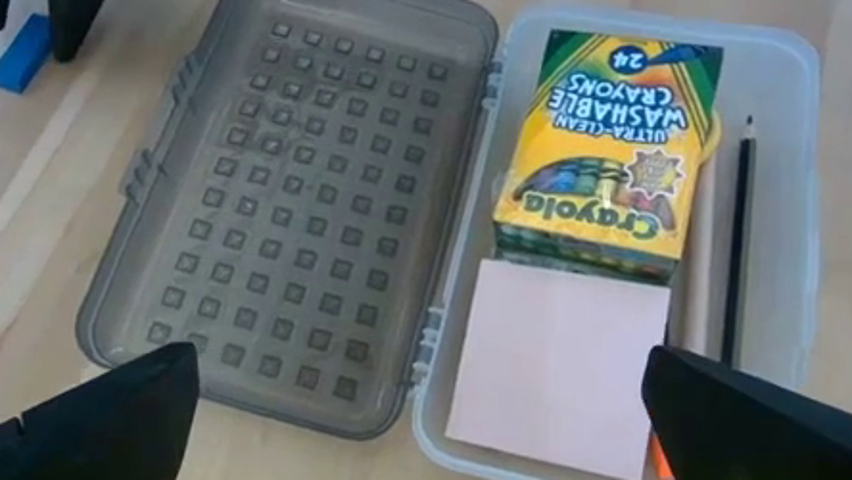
Moving forward 7 centimetres along where it's aimed, does the hand stay short of the green-and-yellow crayon box at pixel (611, 152)? Answer yes or no.
Answer: yes
Tell me the distance between the camera and the thin pencil at pixel (739, 240). Use cm. No need to be exact. Spell it out.
Answer: twenty-seven centimetres
Up or down relative to the camera picture to get the arm pointing at the green-and-yellow crayon box at pixel (611, 152)?
Answer: up
Could you work out how far sideways the hand needs to shift to line up with the thin pencil at pixel (739, 240), in cm? No need to be exact. Spell it out.
Answer: fifteen centimetres right
